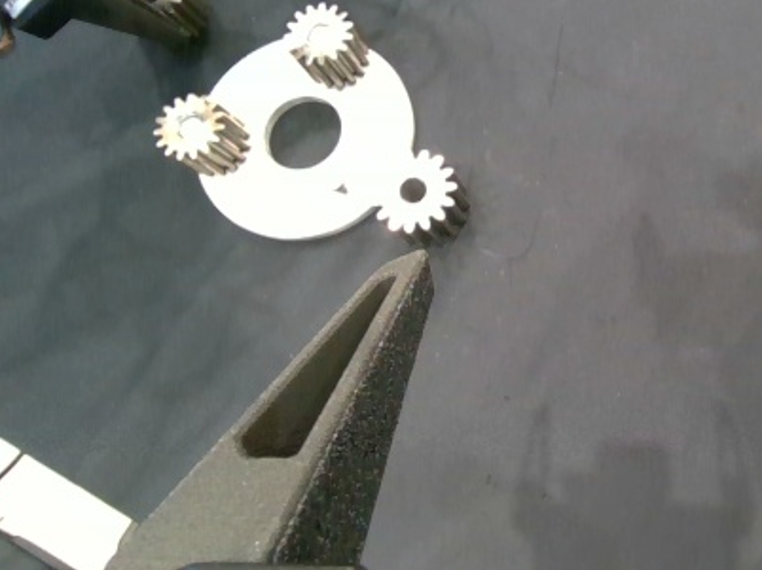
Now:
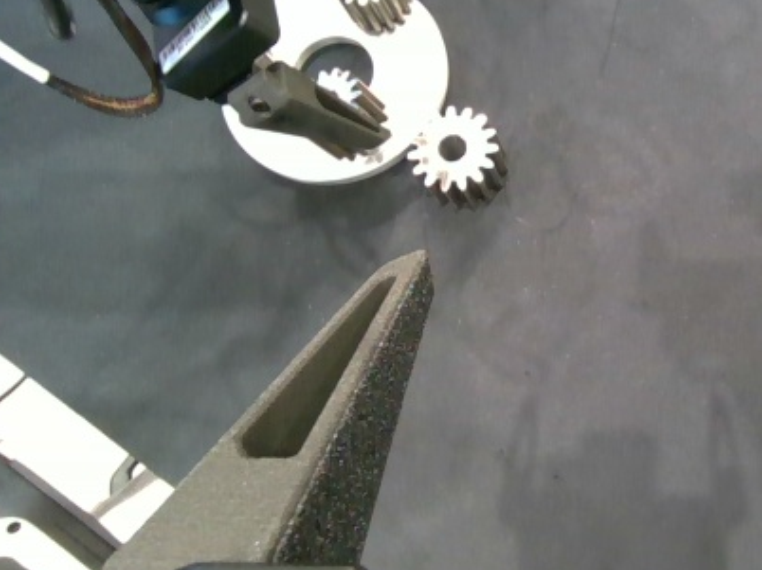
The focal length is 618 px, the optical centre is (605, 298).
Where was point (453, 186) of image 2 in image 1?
[417, 227]
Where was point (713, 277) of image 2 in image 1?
[677, 287]
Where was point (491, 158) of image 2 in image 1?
[452, 195]
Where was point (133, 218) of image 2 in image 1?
[113, 288]
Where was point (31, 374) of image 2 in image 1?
[26, 450]
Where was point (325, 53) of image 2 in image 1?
[291, 115]
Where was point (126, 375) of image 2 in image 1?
[119, 441]
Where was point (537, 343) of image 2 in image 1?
[514, 369]
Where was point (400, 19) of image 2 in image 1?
[360, 72]
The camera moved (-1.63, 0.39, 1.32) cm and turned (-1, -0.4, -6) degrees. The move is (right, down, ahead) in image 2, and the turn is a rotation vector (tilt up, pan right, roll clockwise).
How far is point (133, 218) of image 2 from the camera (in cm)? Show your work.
In image 1: (113, 288)
Lens distortion: small
Corrected for the turn = (113, 288) rotated by (1, 0.4, 6) degrees = (124, 226)
Disparity in x = 124 - 133 = -9 px, too small to triangulate
Depth by eye ≈ 36.9 cm
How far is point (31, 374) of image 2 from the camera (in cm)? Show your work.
In image 1: (26, 450)
Lens distortion: small
Corrected for the turn = (26, 450) rotated by (1, 0.4, 6) degrees = (24, 377)
Disparity in x = 24 - 31 = -7 px, too small to triangulate
Depth by eye ≈ 35.3 cm
